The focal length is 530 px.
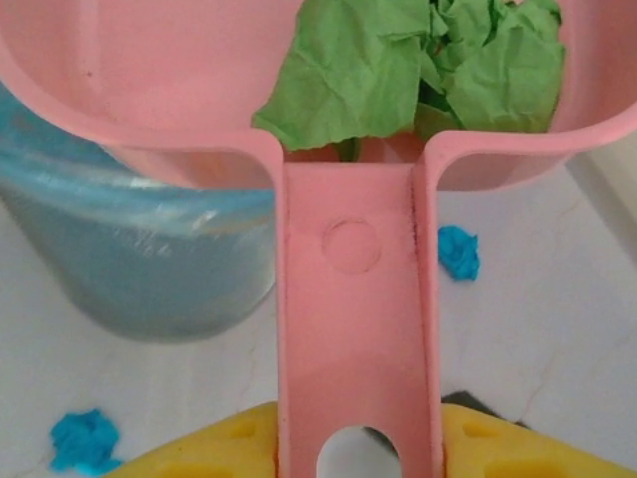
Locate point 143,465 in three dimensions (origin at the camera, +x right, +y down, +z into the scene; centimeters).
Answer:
(-2.4, 3.1, 7.4)

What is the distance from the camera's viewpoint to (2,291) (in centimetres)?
46.3

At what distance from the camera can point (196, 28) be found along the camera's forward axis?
5.49 inches

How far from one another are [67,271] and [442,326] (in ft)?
1.135

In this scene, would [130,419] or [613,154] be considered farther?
[613,154]

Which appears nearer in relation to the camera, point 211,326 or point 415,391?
point 415,391

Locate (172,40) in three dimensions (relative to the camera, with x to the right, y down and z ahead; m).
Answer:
(-0.037, -0.051, 0.138)

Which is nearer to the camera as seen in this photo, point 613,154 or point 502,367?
point 502,367

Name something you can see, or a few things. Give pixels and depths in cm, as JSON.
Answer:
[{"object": "crumpled green scrap", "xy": [409, 44], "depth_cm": 10.8}, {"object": "pink dustpan", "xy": [222, 31], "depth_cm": 14.0}]

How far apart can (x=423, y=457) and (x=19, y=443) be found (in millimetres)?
427

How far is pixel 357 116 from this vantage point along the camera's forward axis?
0.109m

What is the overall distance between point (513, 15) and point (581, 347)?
20.68 inches

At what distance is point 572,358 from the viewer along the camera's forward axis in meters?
0.541

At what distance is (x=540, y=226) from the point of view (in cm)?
62.6

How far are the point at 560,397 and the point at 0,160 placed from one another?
515mm

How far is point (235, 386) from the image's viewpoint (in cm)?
46.0

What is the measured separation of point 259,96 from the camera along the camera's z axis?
13.6cm

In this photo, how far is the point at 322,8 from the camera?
0.374ft
